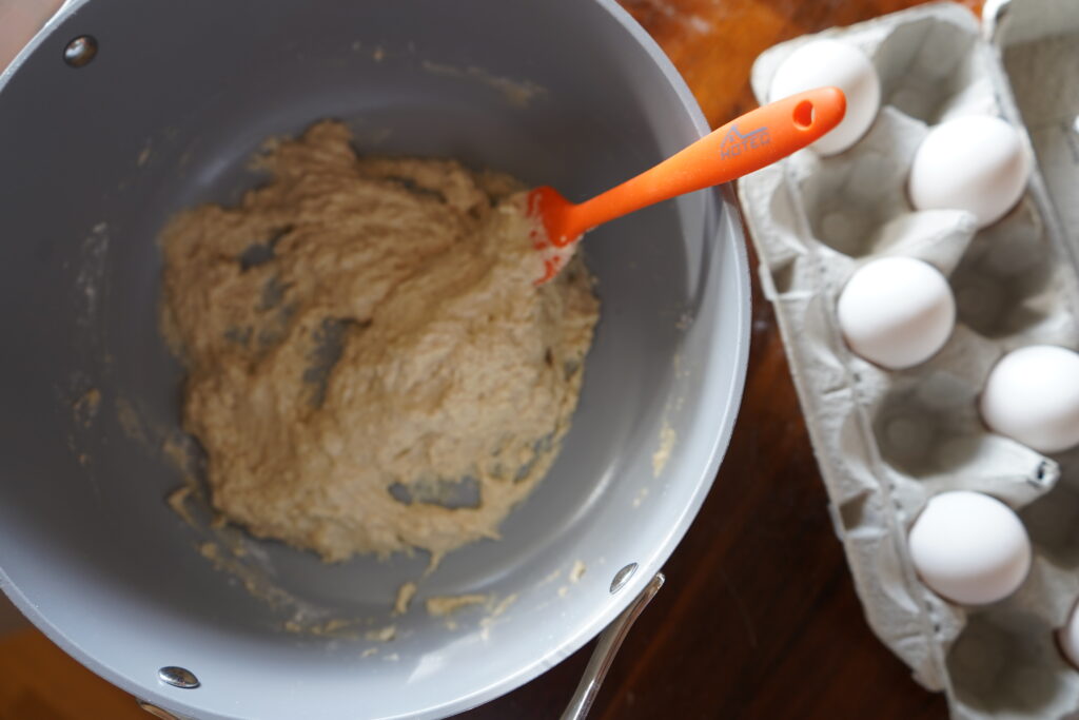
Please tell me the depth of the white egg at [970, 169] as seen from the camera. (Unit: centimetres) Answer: It's roughly 36.6cm from the lens.
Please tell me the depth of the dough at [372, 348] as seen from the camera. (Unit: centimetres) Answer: It's roughly 40.6cm from the lens.
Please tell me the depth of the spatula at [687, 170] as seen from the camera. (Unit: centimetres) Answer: It's roughly 31.1cm from the lens.
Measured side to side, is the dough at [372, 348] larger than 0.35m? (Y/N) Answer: N
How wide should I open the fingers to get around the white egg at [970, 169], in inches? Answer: Roughly 1.8in.
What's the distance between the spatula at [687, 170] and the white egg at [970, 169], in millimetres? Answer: That's roughly 125mm.
